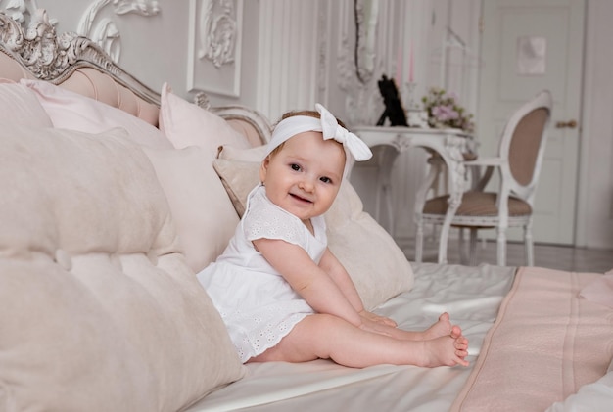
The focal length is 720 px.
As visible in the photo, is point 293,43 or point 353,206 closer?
point 353,206

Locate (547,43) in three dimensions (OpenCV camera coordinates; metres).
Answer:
(2.34, -1.58, 7.01)

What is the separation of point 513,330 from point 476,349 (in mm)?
100

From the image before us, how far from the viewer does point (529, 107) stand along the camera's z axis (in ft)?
13.5

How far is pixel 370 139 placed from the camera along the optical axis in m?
4.05

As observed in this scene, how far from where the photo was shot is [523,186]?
4.23 metres

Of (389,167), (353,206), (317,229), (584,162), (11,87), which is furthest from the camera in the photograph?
(584,162)

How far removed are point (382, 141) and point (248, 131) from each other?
1710mm

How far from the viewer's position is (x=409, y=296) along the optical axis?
71.4 inches

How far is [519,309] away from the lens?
5.17 ft

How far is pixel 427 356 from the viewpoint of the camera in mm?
1186

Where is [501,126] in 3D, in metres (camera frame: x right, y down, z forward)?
(1.92, -0.78, 7.10)

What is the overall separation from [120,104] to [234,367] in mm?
1052

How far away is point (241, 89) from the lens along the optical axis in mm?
3039

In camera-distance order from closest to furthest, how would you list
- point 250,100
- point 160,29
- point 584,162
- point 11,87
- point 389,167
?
point 11,87, point 160,29, point 250,100, point 389,167, point 584,162

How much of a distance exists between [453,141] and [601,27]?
150 inches

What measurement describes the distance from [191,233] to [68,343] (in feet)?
2.28

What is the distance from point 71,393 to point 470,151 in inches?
164

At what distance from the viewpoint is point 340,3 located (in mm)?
4145

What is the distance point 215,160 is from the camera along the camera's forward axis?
5.36 feet

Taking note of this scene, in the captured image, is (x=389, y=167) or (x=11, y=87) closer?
(x=11, y=87)

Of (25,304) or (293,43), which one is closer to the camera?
(25,304)

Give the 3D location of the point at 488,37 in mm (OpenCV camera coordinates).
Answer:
(1803, -1672, 7180)
